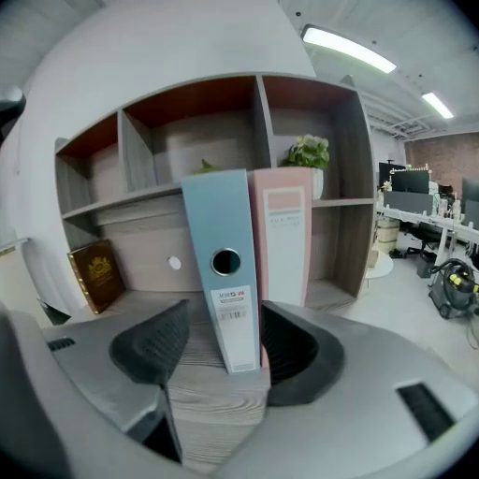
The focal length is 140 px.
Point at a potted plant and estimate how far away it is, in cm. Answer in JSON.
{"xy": [309, 151], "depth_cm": 24.3}
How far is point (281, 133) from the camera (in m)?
0.33
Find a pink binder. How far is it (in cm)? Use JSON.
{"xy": [285, 243], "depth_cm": 13.8}
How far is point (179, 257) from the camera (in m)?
0.45
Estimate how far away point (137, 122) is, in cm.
27.9
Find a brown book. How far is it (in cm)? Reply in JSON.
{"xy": [96, 275], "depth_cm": 37.5}
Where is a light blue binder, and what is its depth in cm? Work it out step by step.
Position in the image: (224, 271)
Edges: (200, 275), (254, 269)
Apparent size = sqrt((254 - 200)^2 + (275 - 269)^2) = 54 px
Actual size ≈ 5.5 cm
Distance from the camera = focal length * actual size / apparent size = 140 * 5.5 / 54 = 14.3 cm
